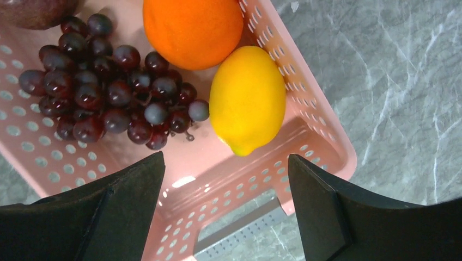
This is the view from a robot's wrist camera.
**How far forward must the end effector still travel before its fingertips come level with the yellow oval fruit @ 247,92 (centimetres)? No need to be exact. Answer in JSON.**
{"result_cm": 5}

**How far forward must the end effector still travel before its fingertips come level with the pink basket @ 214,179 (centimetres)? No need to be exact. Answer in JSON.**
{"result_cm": 4}

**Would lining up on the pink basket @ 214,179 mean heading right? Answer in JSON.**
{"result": false}

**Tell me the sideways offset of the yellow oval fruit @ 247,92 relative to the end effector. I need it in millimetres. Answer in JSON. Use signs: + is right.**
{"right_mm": 15}

